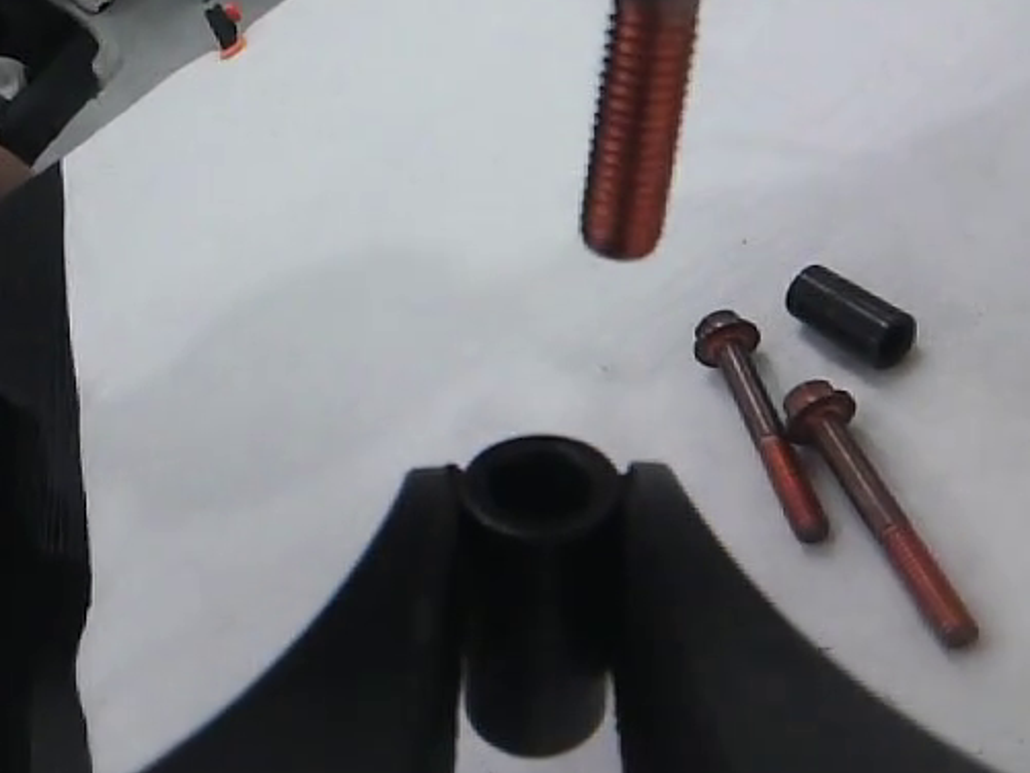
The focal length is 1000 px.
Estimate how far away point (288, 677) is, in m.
0.07
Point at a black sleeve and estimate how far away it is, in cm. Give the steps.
Position in the image: (537, 640)
Edge pixels: (542, 436), (542, 757)
Span in pixels = 757 - 436 = 321 px
Physical span: about 3.7 cm
Distance from the camera = focal length * physical span / span in pixels = 1000 * 3.7 / 321 = 11.5 cm
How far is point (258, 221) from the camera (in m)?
0.49
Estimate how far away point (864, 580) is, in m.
0.25
